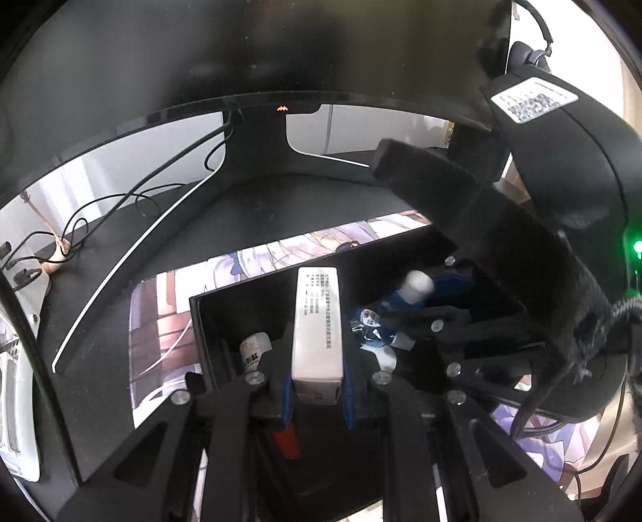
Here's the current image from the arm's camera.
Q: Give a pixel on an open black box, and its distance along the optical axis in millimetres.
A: <201, 321>, 108 mm
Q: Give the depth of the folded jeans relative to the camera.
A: I don't see the folded jeans anywhere in the frame.
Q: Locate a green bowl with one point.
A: I can't spot any green bowl.
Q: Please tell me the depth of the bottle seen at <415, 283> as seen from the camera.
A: 139 mm
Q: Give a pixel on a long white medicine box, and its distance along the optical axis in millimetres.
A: <317, 321>, 97 mm
